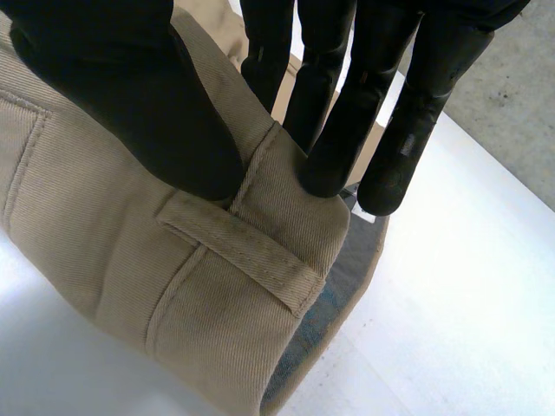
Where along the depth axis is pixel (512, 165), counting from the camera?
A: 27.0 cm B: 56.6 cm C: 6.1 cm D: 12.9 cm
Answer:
B
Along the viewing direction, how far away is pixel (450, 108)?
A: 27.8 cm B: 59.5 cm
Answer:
B
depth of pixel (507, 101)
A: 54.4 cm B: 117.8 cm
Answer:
A
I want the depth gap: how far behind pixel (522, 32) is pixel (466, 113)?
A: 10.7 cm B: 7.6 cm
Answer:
B
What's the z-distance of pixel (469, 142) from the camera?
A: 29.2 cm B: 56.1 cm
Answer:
B
